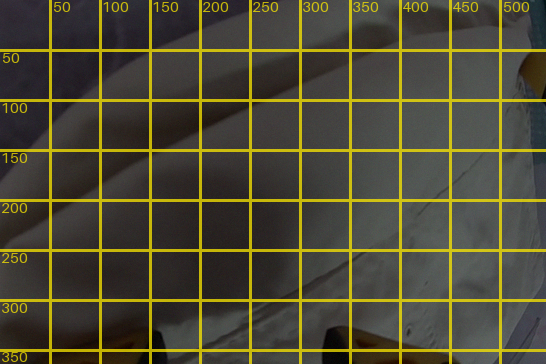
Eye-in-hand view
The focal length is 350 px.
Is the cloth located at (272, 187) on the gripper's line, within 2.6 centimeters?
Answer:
no
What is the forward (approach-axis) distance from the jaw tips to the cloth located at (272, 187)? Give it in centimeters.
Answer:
1.5
